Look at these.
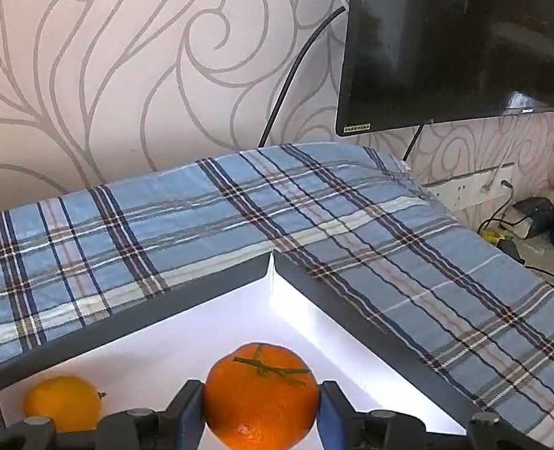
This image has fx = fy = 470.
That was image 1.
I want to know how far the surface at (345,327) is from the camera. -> 232 millimeters
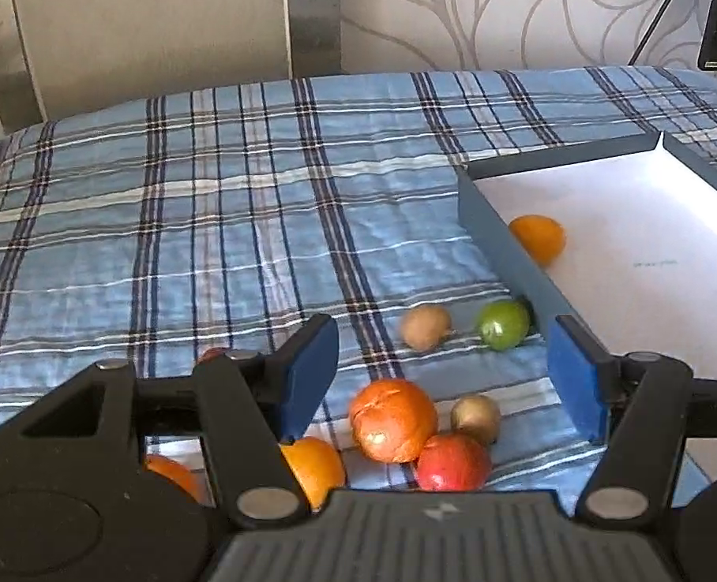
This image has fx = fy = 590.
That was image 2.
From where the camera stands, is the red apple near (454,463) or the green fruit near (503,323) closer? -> the red apple
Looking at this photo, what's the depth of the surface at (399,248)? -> 365 millimeters
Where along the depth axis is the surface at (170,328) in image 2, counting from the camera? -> 323 millimeters
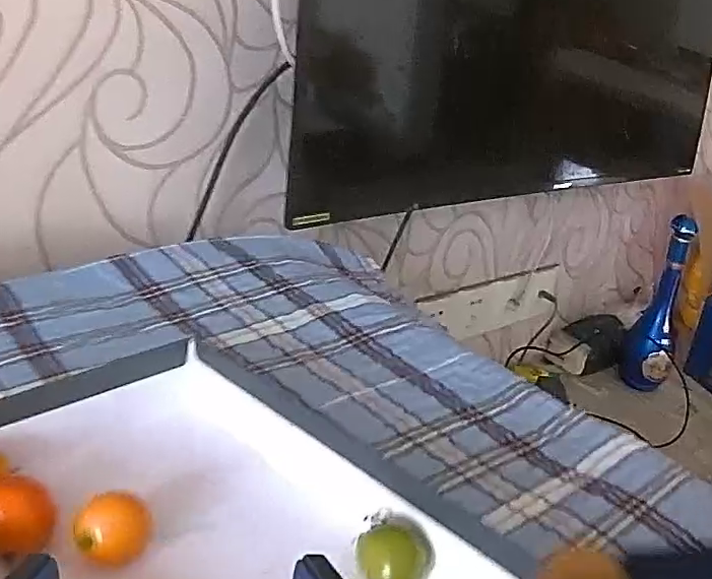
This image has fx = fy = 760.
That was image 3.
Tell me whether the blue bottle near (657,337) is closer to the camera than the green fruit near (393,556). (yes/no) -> no
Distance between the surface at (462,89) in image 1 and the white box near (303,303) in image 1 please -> 540 millimeters
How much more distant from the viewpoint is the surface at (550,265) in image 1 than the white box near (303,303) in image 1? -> 740 millimeters
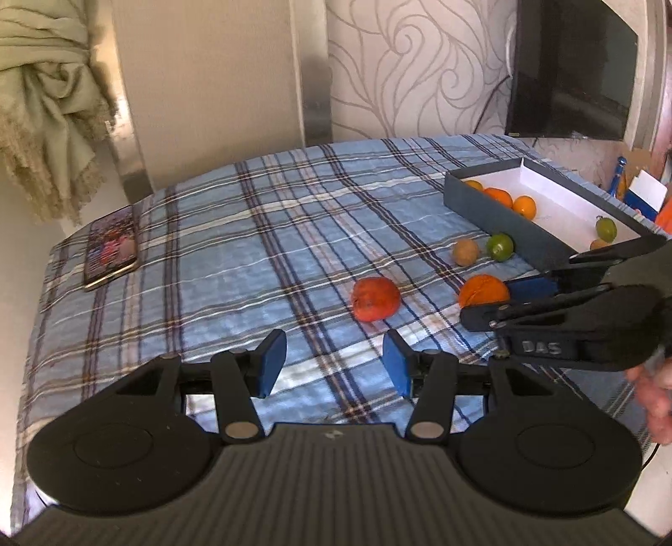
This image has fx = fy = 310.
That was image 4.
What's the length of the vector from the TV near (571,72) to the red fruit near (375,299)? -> 941 millimeters
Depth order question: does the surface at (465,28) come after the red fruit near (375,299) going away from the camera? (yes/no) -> yes
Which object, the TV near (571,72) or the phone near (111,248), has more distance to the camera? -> the TV
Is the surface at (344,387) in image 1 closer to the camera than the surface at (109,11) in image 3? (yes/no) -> yes
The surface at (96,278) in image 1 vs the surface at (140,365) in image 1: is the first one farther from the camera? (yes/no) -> yes
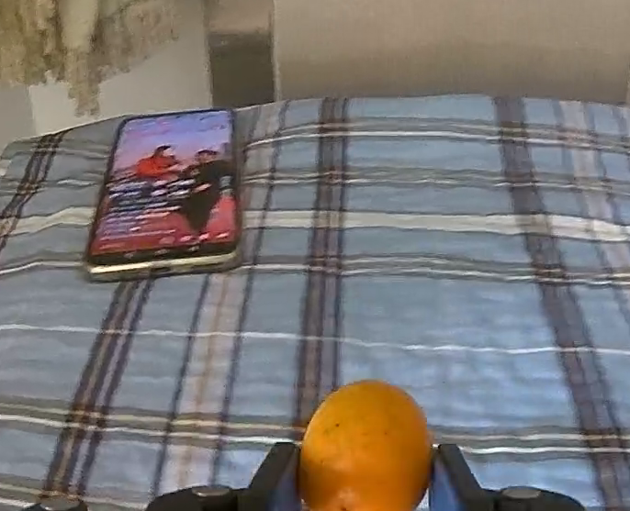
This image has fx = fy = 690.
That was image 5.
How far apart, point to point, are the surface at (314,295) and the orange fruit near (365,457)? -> 167 millimeters
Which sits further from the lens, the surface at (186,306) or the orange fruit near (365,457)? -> the surface at (186,306)
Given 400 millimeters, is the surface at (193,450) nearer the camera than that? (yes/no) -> yes
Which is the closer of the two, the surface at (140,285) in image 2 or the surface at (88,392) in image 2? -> the surface at (88,392) in image 2
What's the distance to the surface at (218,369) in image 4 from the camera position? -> 87 millimeters
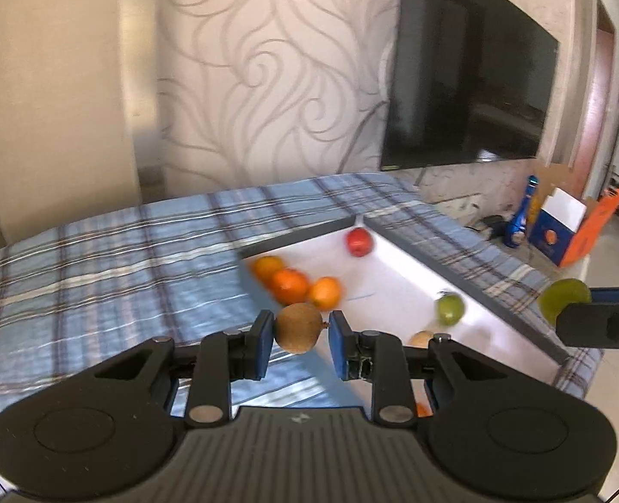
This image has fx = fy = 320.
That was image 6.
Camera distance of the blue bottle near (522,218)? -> 1093 millimeters
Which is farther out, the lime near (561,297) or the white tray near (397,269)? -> the white tray
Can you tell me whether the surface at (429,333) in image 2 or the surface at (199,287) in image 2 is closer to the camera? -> the surface at (429,333) in image 2
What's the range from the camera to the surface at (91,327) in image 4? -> 224 millimeters
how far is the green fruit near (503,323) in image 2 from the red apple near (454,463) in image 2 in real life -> 91 millimeters
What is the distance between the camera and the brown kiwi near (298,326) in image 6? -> 138 millimeters
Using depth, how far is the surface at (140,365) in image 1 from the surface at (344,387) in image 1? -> 107 millimeters
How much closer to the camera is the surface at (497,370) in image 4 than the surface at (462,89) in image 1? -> 569 millimeters
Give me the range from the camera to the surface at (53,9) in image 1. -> 393 millimeters
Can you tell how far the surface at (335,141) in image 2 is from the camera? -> 457 millimeters
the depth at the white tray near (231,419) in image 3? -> 392 millimeters
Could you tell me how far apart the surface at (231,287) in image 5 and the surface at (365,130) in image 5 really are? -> 148 millimeters
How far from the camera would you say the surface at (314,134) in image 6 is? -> 663 millimeters
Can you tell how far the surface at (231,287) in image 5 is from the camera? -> 306 millimeters
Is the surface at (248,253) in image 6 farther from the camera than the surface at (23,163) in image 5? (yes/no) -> no
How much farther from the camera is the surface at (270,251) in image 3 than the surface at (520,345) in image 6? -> 366 millimeters
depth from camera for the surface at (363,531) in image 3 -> 334 millimeters
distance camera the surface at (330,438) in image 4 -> 56 millimeters
